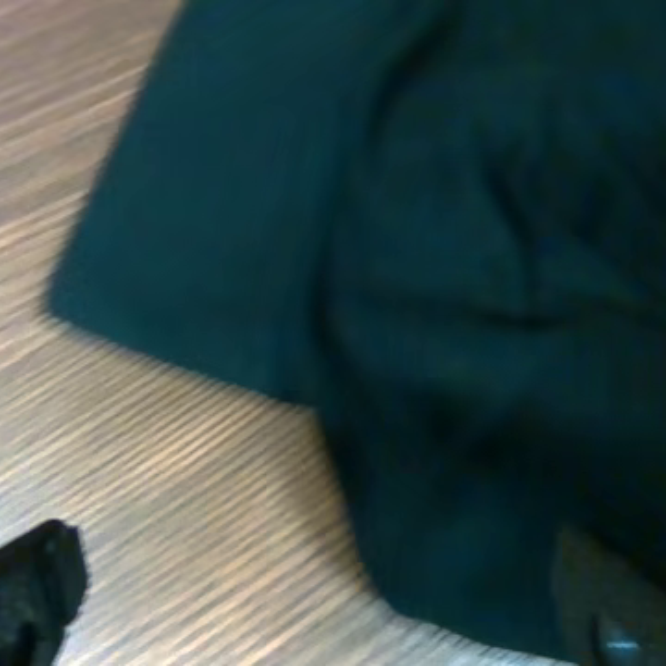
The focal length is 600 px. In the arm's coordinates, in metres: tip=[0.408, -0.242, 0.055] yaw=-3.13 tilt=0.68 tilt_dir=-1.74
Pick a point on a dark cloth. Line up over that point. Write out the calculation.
Dark cloth: pixel (507, 224)
Spot straight below the gripper: (284, 522)
Gap right in the image ≈ 0.066 m
Gap up in the image ≈ 0.086 m
Image right, in the arm's axes = (cos(yaw), sin(yaw)) = (cos(-3.13), sin(-3.13)) = (-1.000, -0.012)
Image up, in the arm's axes = (-sin(yaw), cos(yaw)) = (0.012, -1.000)
Move = gap right × image right + gap up × image up = 0.066 × (-1.000, -0.012) + 0.086 × (0.012, -1.000) = (-0.065, -0.087) m
Goal = tip + move = (0.408, -0.242) + (-0.065, -0.087) = (0.343, -0.329) m
Distance to move = √((-0.065)² + (-0.087)²) = 0.109 m
Lined up before the move (within 0.02 m)? 0.109 ≥ 0.02, so no
